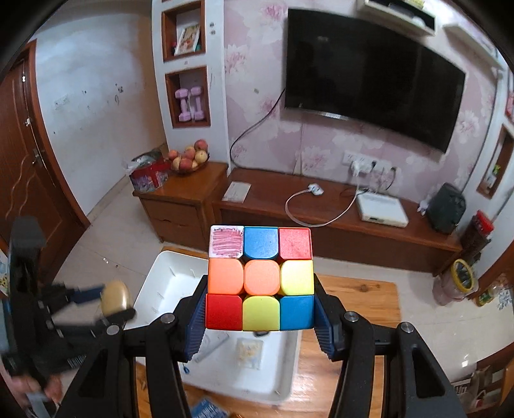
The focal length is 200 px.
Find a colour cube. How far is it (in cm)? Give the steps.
Position in the image: (260, 278)
Opposite edges: (207, 277), (313, 280)
Apparent size = sqrt((313 - 207)^2 + (280 - 277)^2) = 106 px
True size ≈ 5.6 cm
Depth = focal length * true size / apparent size = 200 * 5.6 / 106 = 10.6 cm
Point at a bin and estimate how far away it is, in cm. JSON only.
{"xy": [167, 273], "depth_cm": 41.1}
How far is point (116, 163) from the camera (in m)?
1.657
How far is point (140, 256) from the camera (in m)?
1.217
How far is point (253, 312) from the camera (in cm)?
9.4
